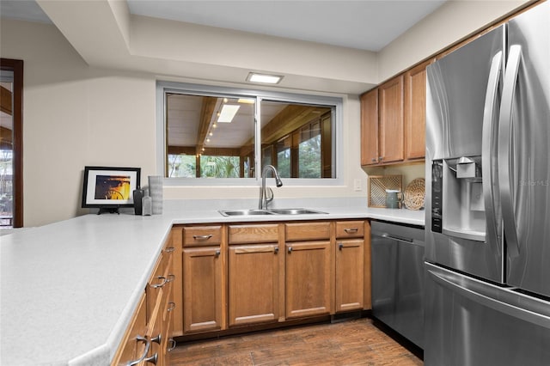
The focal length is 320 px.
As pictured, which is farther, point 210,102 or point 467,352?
point 210,102

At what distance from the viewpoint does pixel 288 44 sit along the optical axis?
8.66ft

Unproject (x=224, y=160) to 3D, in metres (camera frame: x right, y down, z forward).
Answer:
(-0.47, -0.21, 2.93)

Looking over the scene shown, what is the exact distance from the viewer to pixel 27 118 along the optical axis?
234 centimetres

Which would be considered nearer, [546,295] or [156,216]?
[546,295]

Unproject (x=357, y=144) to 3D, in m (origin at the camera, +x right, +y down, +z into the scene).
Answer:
(0.84, -0.39, 3.21)

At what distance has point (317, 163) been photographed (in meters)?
3.23

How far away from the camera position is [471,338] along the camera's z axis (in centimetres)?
143

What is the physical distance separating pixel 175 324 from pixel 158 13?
216cm

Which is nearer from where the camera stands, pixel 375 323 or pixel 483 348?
pixel 483 348

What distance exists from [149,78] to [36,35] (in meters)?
0.82

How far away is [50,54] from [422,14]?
9.14 feet

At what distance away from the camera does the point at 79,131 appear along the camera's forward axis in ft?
8.02

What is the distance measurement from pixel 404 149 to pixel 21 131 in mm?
2937

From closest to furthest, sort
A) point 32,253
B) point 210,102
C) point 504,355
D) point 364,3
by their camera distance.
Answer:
point 32,253, point 504,355, point 364,3, point 210,102

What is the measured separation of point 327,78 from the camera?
274 cm

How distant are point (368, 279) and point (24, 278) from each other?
88.1 inches

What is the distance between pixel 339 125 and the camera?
323 centimetres

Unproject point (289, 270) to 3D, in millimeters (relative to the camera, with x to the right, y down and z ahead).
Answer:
(104, 642, 2320)

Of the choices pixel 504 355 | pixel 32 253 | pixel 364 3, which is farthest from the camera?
pixel 364 3

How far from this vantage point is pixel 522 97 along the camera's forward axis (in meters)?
1.19

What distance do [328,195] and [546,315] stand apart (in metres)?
2.06

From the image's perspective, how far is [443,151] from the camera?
1563mm
